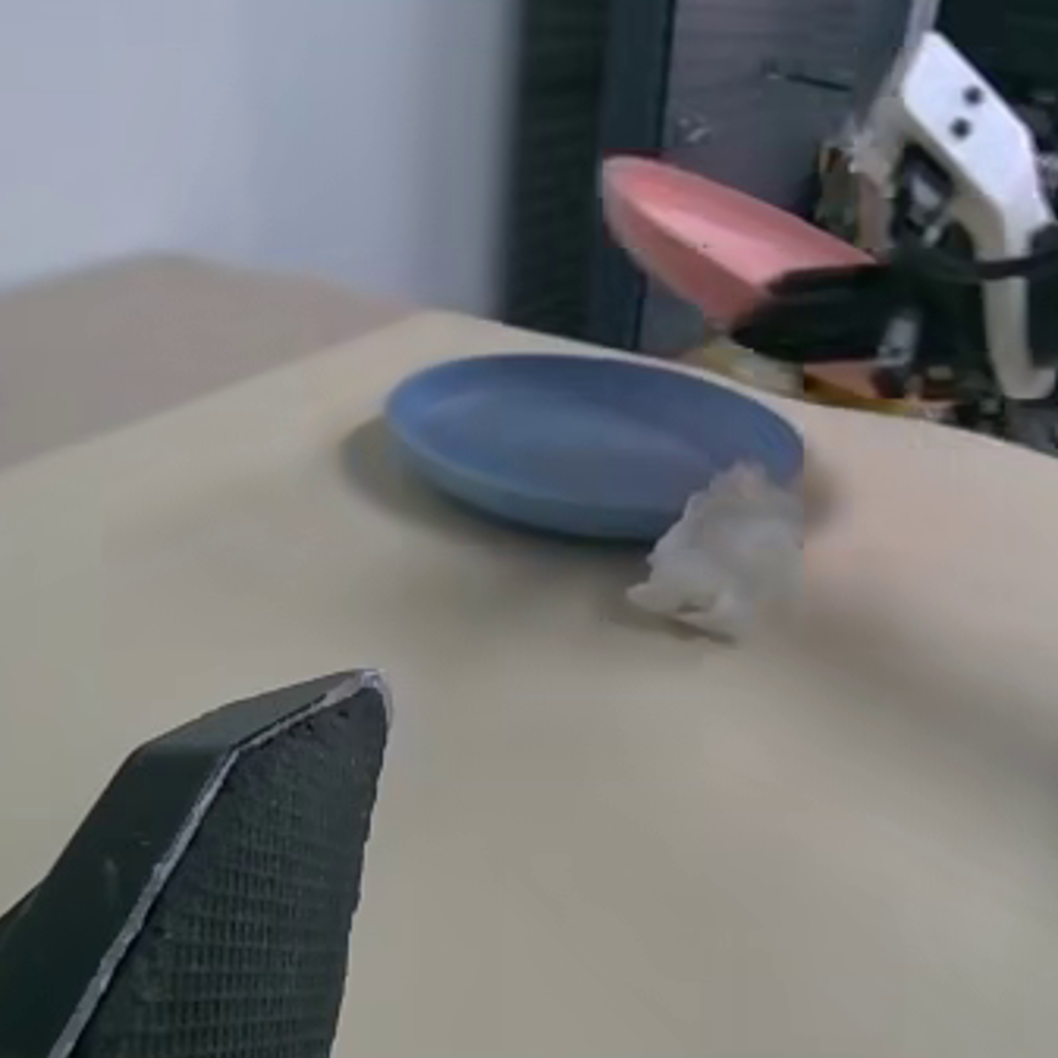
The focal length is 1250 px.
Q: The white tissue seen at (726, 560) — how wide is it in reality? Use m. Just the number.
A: 0.046
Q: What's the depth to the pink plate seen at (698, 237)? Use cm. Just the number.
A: 48.8
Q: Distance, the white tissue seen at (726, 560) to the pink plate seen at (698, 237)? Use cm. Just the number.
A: 13.5
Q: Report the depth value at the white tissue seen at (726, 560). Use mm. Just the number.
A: 448
